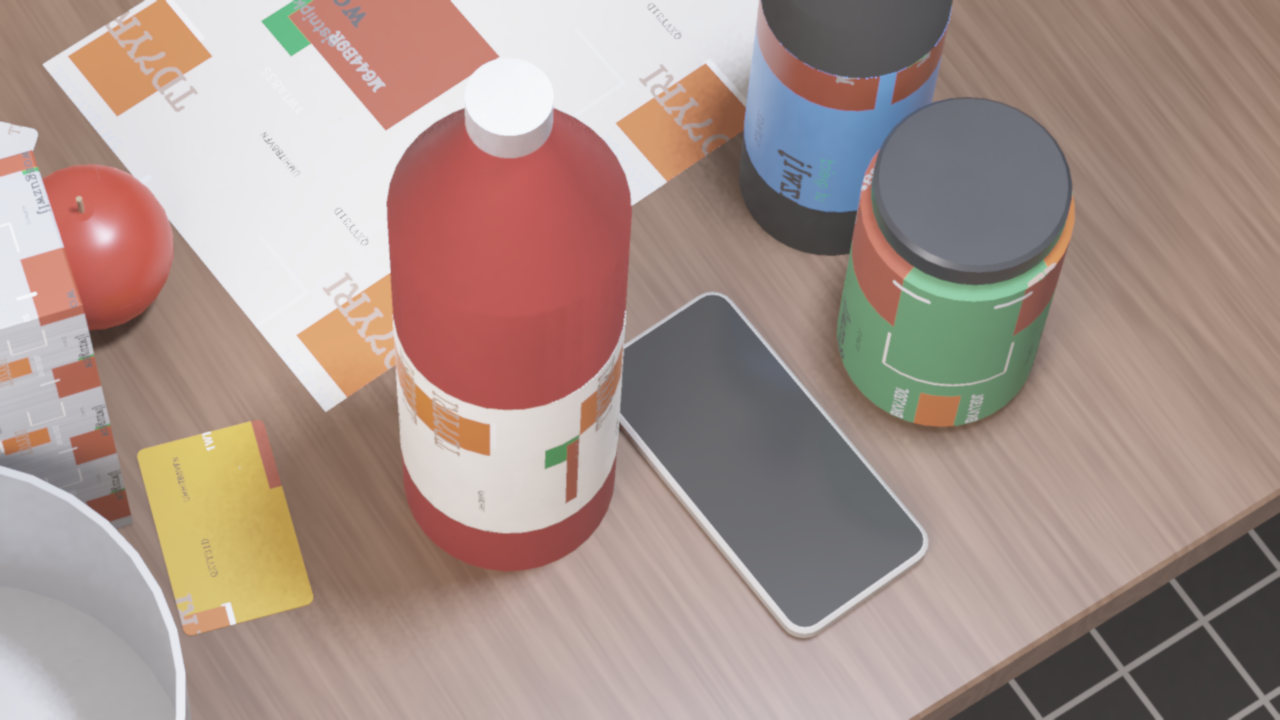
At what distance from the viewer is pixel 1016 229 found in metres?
1.410

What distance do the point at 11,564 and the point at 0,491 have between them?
0.231 ft

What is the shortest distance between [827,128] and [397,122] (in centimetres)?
21.6

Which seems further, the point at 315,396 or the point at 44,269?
the point at 315,396

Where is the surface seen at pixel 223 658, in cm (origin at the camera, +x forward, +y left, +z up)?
(147.3, 16.8, -12.1)

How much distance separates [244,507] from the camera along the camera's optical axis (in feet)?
4.926

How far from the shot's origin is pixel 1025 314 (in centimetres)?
144.7

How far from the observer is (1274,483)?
4.994ft

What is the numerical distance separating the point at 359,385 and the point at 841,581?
0.718 ft

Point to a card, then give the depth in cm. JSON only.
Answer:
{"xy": [224, 527], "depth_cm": 149.7}

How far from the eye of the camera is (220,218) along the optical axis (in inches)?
61.44

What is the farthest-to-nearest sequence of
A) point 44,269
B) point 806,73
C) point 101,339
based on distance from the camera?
1. point 101,339
2. point 806,73
3. point 44,269

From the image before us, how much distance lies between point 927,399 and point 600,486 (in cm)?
14.3

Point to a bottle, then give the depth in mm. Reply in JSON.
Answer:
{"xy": [509, 322], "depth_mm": 1289}

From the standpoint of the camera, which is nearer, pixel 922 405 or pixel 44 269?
pixel 44 269

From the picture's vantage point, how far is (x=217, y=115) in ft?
5.193

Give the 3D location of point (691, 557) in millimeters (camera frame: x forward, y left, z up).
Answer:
(1499, -21, -81)

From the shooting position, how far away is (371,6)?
160.9 cm

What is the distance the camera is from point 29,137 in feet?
5.165
